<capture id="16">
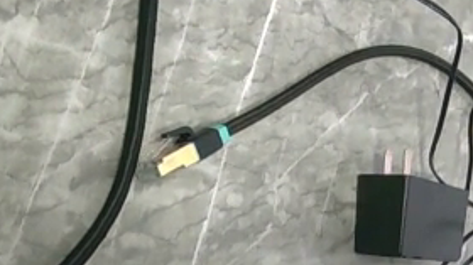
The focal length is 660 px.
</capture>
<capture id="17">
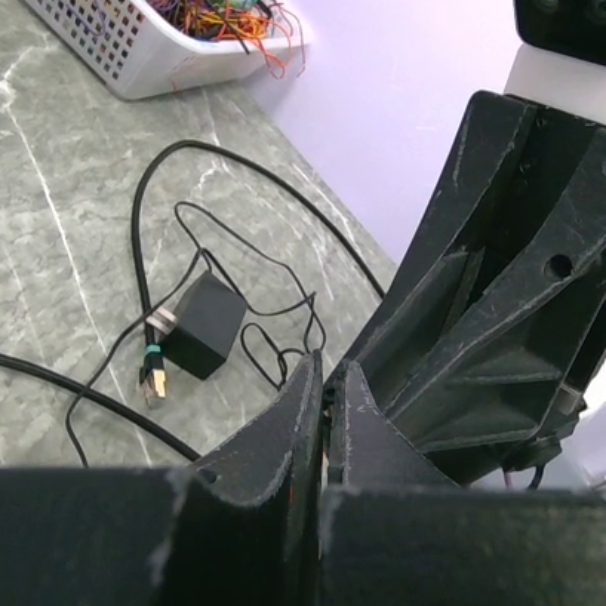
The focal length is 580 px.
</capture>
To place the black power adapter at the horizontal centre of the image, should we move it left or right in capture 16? Left
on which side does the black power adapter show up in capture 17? Left
